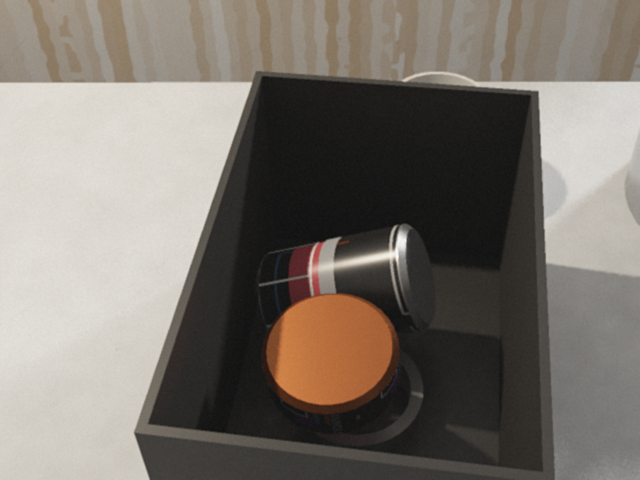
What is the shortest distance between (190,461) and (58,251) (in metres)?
0.359

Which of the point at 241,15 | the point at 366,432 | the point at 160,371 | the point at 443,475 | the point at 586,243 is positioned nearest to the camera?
the point at 443,475

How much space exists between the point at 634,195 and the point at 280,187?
1.003ft

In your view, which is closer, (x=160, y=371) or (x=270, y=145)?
(x=160, y=371)

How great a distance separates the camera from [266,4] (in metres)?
1.167

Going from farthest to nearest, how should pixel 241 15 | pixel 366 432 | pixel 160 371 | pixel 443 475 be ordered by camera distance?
pixel 241 15 → pixel 366 432 → pixel 160 371 → pixel 443 475

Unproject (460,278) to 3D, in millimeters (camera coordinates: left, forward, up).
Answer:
(-114, 704, -31)

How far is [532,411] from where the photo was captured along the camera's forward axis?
452 mm

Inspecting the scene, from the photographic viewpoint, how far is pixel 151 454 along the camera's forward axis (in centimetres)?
43.3

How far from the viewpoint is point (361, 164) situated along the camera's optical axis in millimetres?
666

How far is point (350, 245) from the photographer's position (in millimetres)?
586

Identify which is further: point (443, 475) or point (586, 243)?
point (586, 243)

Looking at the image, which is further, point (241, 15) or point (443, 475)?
point (241, 15)

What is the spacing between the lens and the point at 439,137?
0.636 meters

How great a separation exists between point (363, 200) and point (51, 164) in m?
0.316

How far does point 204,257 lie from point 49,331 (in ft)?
0.773

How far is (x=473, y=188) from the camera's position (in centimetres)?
66.7

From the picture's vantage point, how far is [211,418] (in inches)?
22.08

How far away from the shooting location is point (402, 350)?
62.6cm

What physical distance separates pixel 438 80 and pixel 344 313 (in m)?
0.295

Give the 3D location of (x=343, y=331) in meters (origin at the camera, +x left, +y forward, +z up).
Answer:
(-0.014, 0.534, -0.056)

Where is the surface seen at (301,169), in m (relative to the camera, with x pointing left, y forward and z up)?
(0.014, 0.679, 0.055)

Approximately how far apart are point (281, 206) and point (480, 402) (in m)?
0.225
